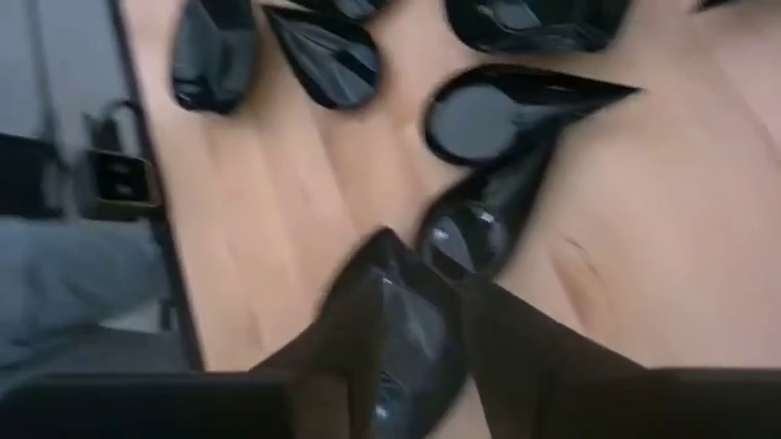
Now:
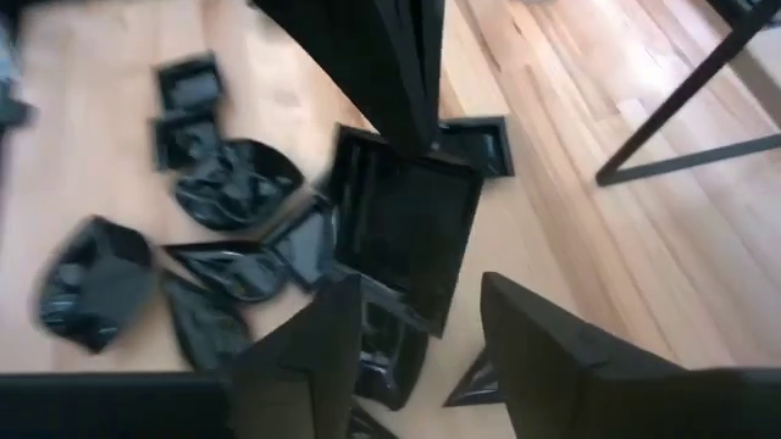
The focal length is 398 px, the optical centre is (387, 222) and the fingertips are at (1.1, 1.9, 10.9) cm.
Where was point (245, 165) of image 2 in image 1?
out of view
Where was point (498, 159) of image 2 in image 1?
out of view
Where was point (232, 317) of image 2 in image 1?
[349, 41]
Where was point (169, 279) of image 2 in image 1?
[271, 17]
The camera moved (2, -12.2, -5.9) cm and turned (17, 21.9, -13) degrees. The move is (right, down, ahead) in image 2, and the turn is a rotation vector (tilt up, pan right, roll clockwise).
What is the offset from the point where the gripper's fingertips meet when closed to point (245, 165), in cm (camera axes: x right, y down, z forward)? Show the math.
In image 1: out of view, so can't triangulate
Depth by eye ≈ 33.0 cm
Right of the camera = (x − centre x) × depth / focal length = (245 − 387) × 33.0 / 398 = -11.8 cm
Down from the camera = (y − centre y) × depth / focal length = (165 − 222) × 33.0 / 398 = -4.7 cm
Offset = (right, down, depth) − fingertips = (-11.8, -4.7, 33.0) − (1.1, 1.9, 10.9) = (-12.9, -6.6, 22.1) cm
Between the fingers? no
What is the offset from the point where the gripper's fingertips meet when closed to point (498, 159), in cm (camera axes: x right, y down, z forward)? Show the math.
In image 1: out of view, so can't triangulate
Depth by eye ≈ 33.9 cm
Right of the camera = (x − centre x) × depth / focal length = (498 − 387) × 33.9 / 398 = 9.5 cm
Down from the camera = (y − centre y) × depth / focal length = (159 − 222) × 33.9 / 398 = -5.4 cm
Offset = (right, down, depth) − fingertips = (9.5, -5.4, 33.9) − (1.1, 1.9, 10.9) = (8.4, -7.3, 23.0) cm
Between the fingers? no
